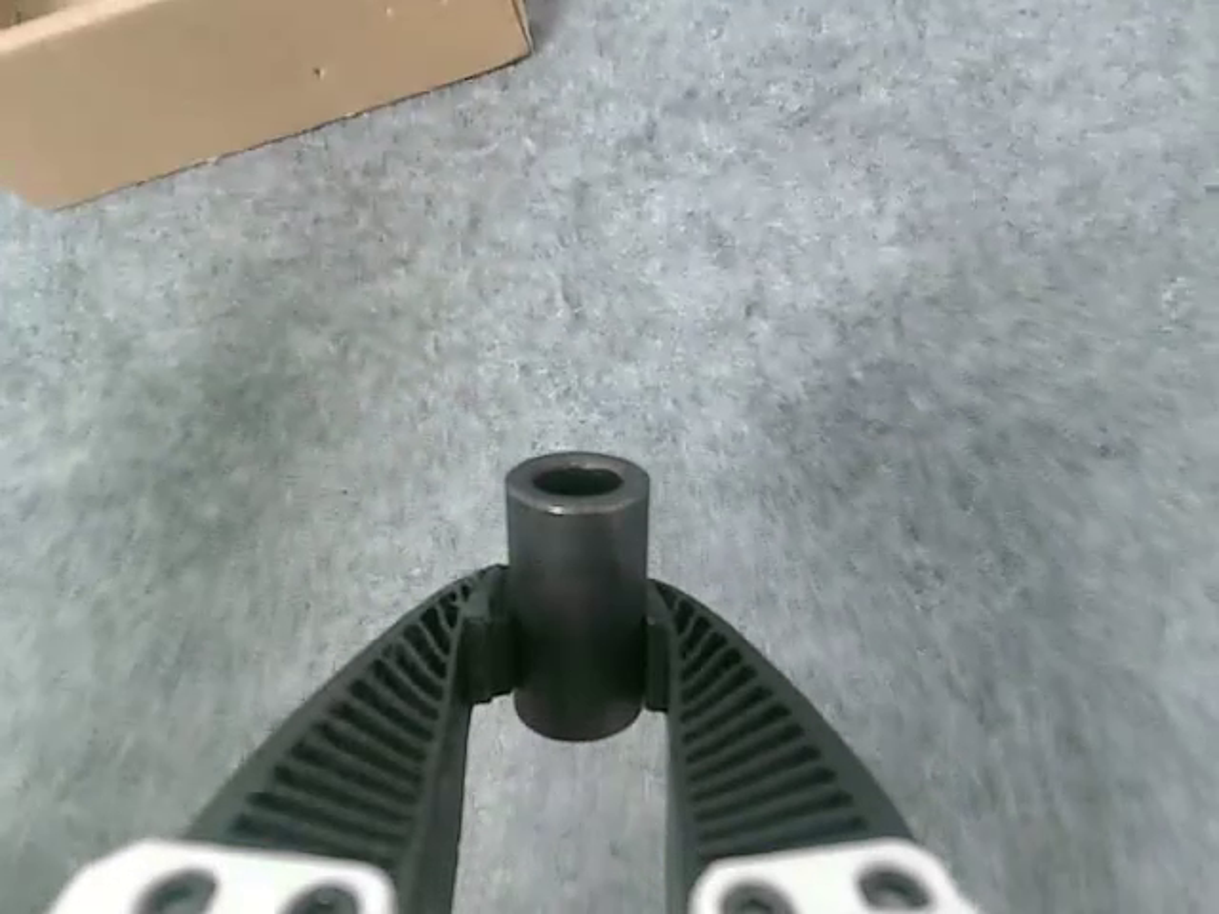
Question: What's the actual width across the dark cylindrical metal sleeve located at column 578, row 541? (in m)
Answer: Best guess: 0.020 metres.

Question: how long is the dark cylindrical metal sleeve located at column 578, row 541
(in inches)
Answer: Around 1.7 inches, longest side.

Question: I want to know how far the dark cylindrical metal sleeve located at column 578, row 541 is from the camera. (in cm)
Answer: The depth is 11.5 centimetres.

